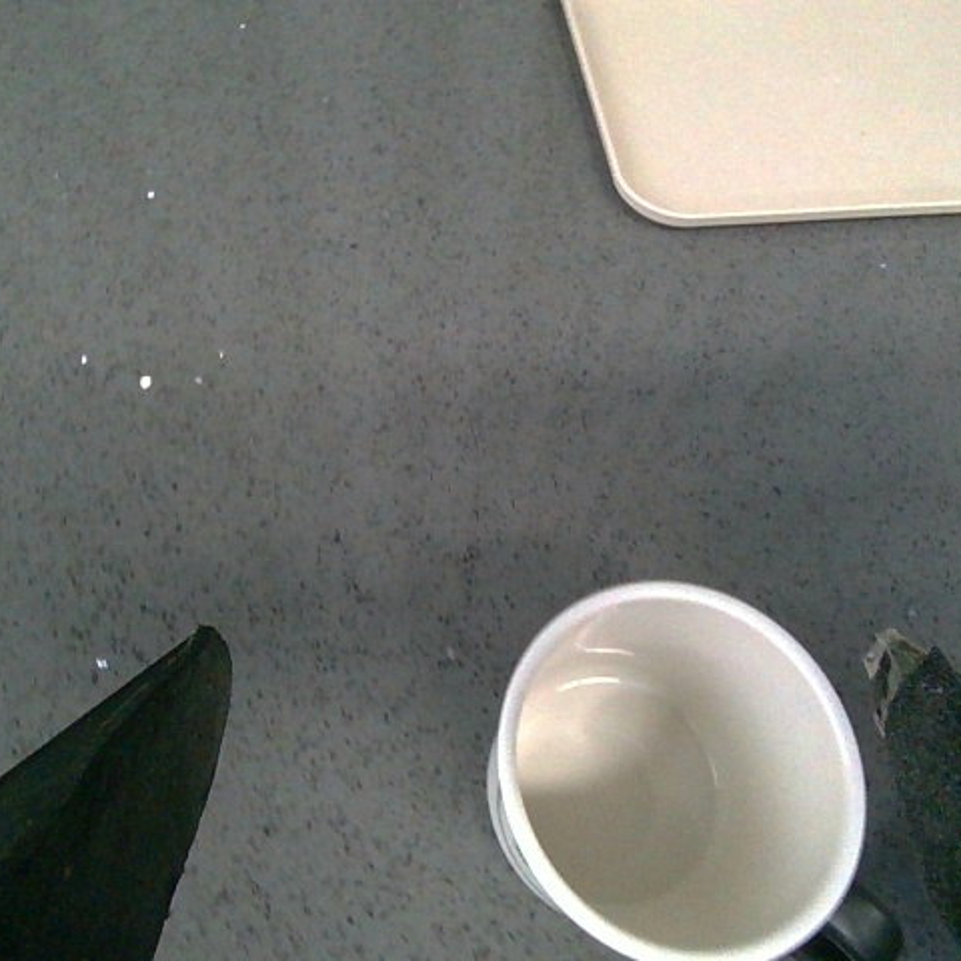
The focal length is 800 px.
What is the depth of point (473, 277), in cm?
36.3
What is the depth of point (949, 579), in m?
0.311
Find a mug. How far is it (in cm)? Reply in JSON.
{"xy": [677, 785], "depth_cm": 26.6}
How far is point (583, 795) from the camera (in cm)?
26.3
